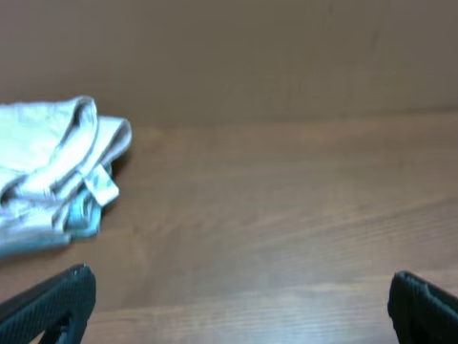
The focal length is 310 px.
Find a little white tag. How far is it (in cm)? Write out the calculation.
Pixel: (100, 184)
Endpoints: (91, 172), (111, 200)
Size in the image = √((111 - 91)² + (200 - 172)²) = 34 px
Actual size ≈ 4.9 cm
Depth = focal length · actual size / size in the image = 310 · 4.9 / 34 = 44.7 cm
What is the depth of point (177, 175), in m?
0.539
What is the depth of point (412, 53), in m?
0.601
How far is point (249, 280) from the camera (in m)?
0.404
